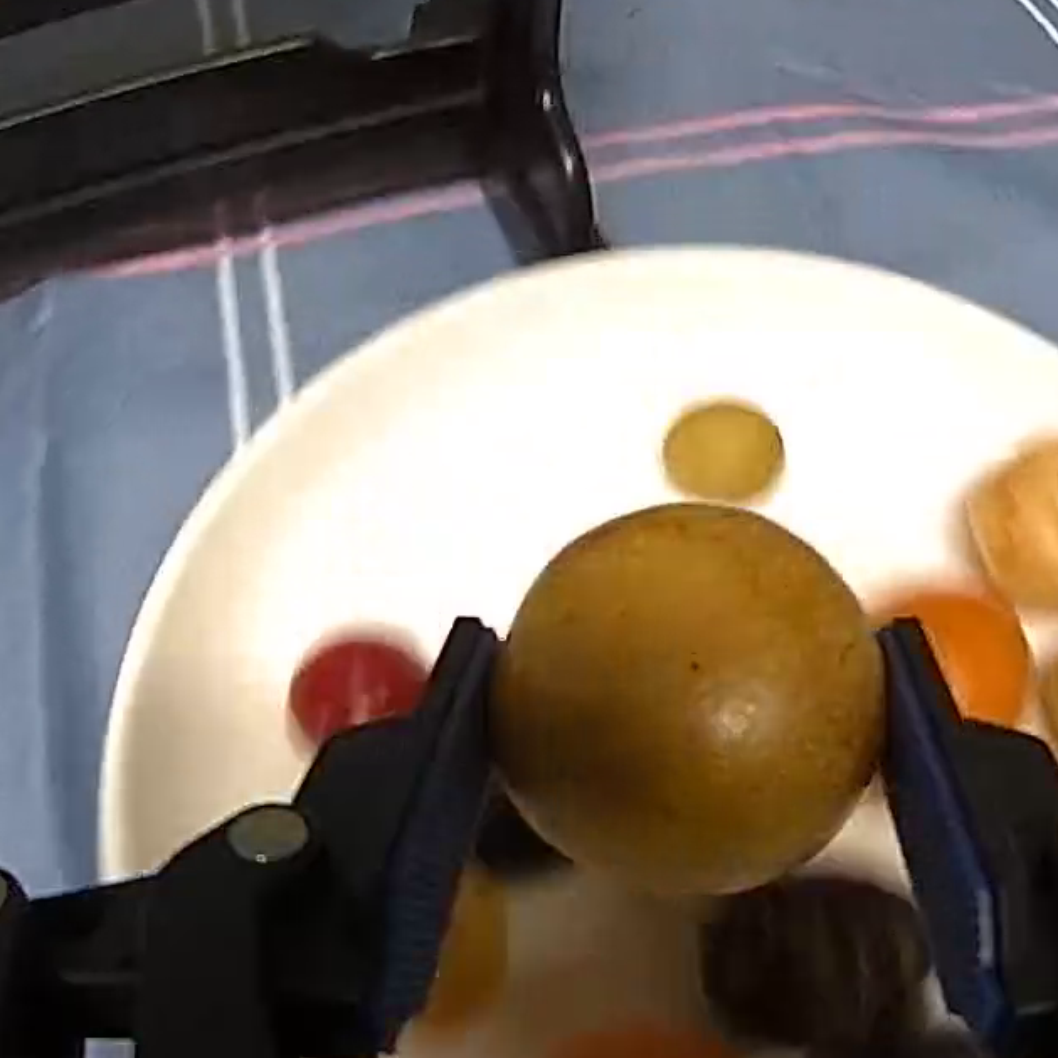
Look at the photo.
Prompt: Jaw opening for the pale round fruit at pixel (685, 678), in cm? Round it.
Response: 4 centimetres

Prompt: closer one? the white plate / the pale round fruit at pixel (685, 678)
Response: The pale round fruit

